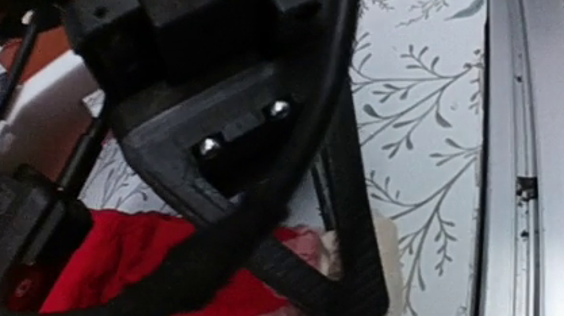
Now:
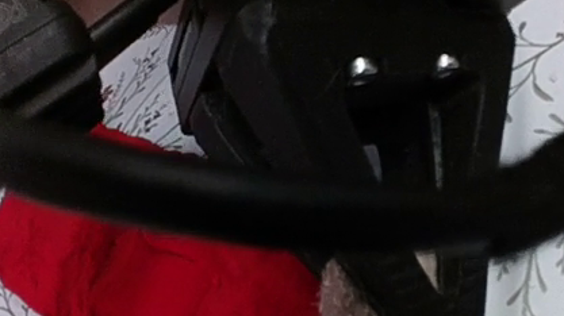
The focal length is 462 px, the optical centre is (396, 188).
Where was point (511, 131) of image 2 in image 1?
[411, 157]
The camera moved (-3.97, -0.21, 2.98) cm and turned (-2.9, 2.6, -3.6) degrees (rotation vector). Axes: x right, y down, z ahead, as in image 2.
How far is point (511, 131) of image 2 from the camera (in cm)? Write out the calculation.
In image 1: (411, 157)
Lens distortion: small
With the camera's turn undone = (411, 157) rotated by (2.9, -2.6, 3.6) degrees = (393, 134)
Disparity in x = 393 - 511 = -118 px
Pixels from centre = 393 - 396 = -3 px
Depth = (focal length × move right - pixels from centre × move ahead) / disparity = (462 × (-3.97) - (-3) × 2.98) / (-118) = (-1834.14 - (-8.94)) / (-118) = -1825.2 / (-118) = 15.5 cm
